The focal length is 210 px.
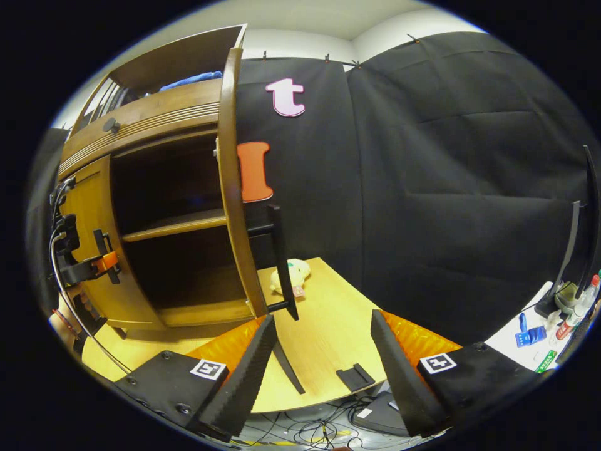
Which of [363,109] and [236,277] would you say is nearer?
[236,277]

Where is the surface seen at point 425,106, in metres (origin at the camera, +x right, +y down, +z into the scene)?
(0.517, -0.589, 0.583)

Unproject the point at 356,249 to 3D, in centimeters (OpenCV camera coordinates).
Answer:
(33.4, 16.4, 115.1)

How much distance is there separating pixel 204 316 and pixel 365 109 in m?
1.286

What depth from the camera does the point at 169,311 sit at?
1.606ft

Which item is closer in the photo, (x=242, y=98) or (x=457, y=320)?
(x=457, y=320)

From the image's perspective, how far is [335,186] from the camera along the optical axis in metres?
1.058

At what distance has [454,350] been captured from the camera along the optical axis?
0.174 feet

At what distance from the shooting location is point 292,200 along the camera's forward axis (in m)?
1.048

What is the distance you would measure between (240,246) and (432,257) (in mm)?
845

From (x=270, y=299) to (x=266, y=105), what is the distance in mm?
1077

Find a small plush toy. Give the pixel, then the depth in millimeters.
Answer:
(295, 275), 801 millimeters

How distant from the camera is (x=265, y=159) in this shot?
38.25 inches

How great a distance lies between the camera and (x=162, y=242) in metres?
0.752

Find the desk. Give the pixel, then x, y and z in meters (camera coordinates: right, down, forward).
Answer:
[328, 313], at (0.091, 0.333, 0.602)

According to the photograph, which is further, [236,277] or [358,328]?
[236,277]

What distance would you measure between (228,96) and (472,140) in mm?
781

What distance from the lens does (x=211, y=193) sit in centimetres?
74.0

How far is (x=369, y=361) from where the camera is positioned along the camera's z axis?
1.183 feet
